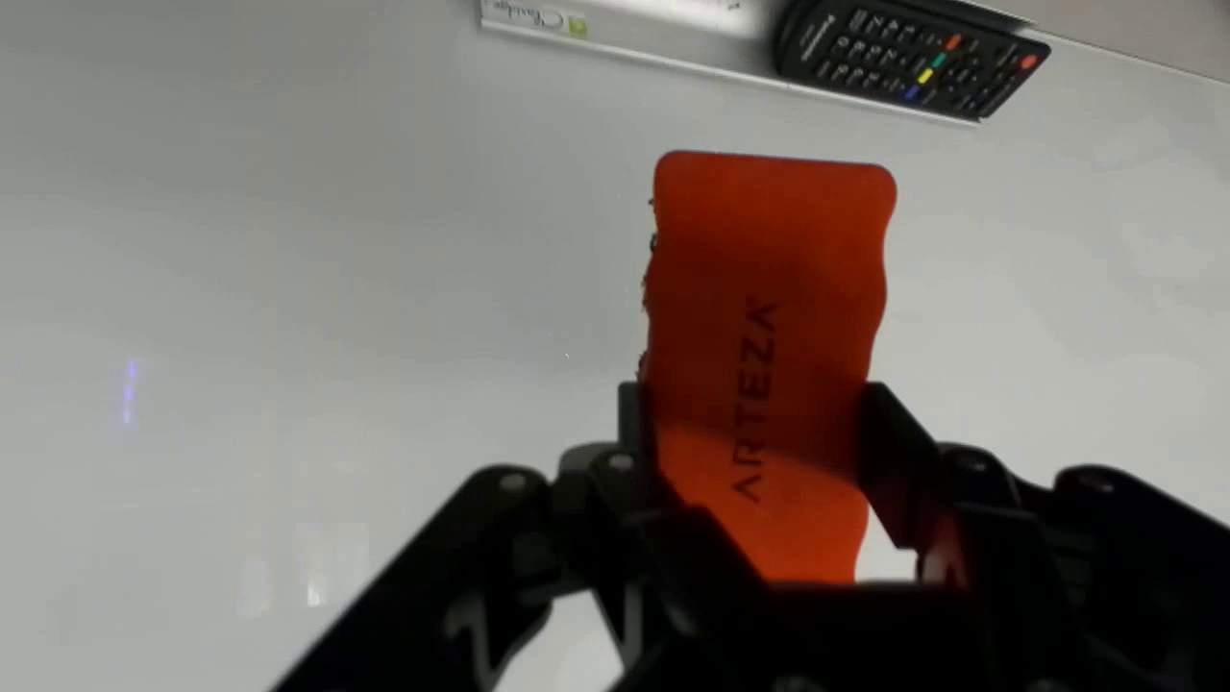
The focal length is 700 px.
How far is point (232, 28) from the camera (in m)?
0.28
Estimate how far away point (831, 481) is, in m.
0.15
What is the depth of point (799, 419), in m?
0.15
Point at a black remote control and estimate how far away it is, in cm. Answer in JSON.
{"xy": [908, 58], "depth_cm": 37.5}
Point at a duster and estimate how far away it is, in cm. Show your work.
Pixel: (769, 241)
Opposite edges: (647, 358), (865, 375)
Span in the image = sqrt((865 - 647)**2 + (375 - 358)**2) = 219 px
True span ~ 4.7 cm
Depth = focal length * true span / span in the image = 700 * 4.7 / 219 = 15.0 cm
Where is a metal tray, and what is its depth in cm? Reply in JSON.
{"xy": [653, 37], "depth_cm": 34.4}
